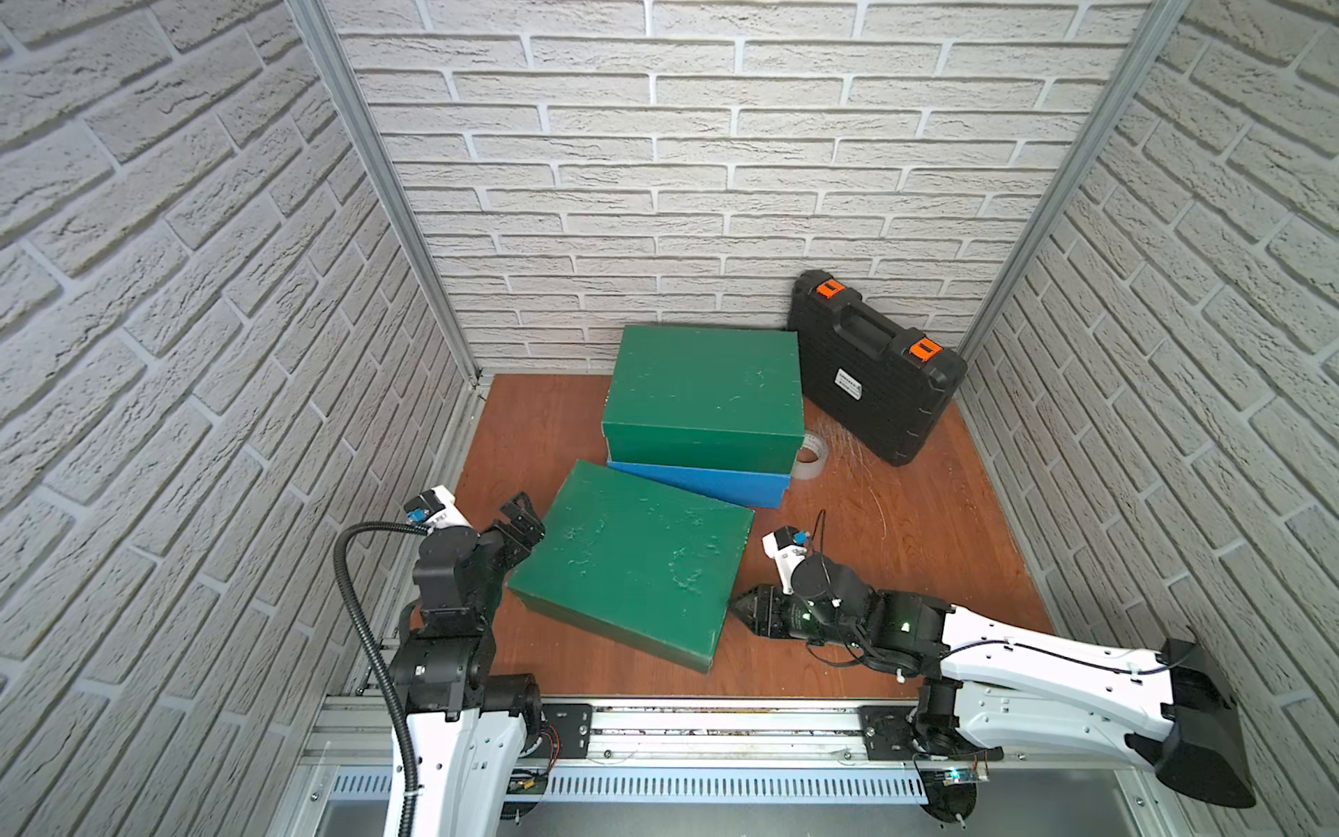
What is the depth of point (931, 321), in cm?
116.7
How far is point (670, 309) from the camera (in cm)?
113.6
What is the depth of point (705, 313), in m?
1.14
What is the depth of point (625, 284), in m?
1.09
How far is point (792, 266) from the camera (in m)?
1.06
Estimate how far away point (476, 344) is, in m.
1.21
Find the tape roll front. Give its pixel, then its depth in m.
(810, 469), 1.047 m
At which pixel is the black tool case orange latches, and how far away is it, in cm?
(862, 369), 99.2 cm
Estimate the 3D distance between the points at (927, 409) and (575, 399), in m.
0.74
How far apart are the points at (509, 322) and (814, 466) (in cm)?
75.0
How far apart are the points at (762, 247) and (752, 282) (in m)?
0.09
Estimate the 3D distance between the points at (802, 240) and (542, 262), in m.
0.53
